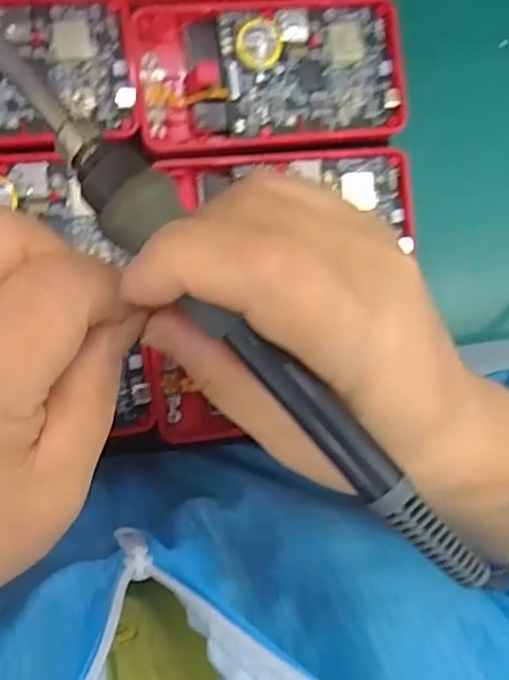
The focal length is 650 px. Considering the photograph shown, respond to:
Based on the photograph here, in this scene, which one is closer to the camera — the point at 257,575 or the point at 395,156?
the point at 257,575

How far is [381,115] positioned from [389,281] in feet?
0.56

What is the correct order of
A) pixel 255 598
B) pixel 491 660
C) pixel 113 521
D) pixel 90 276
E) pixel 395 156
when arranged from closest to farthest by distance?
pixel 90 276 → pixel 491 660 → pixel 255 598 → pixel 113 521 → pixel 395 156

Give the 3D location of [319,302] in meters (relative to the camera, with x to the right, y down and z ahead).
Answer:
(0.015, -0.008, 0.158)

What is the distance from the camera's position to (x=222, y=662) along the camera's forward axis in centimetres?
18.5

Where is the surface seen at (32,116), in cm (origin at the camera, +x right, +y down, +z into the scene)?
(-9.7, -9.6, 28.3)

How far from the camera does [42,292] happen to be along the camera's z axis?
15.3 centimetres

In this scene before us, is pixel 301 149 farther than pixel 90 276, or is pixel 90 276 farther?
pixel 301 149

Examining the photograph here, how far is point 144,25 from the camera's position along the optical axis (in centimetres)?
29.3

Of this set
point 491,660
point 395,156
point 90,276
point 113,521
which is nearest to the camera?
point 90,276

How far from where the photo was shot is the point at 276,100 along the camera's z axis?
309 millimetres

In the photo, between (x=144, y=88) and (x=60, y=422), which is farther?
(x=144, y=88)

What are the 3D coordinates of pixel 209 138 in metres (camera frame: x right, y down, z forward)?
(-0.022, -0.090, 0.305)

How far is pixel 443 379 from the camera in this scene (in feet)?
0.65

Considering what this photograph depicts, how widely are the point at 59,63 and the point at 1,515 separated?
209mm

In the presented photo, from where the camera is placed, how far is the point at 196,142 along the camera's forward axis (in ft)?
0.99

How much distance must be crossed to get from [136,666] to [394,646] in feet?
0.28

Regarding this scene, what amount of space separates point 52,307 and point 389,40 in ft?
0.79

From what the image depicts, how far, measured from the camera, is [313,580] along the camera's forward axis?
0.757 feet

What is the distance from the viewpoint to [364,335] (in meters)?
0.16

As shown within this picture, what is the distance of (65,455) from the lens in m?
0.17

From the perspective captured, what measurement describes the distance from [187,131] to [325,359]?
0.18 meters
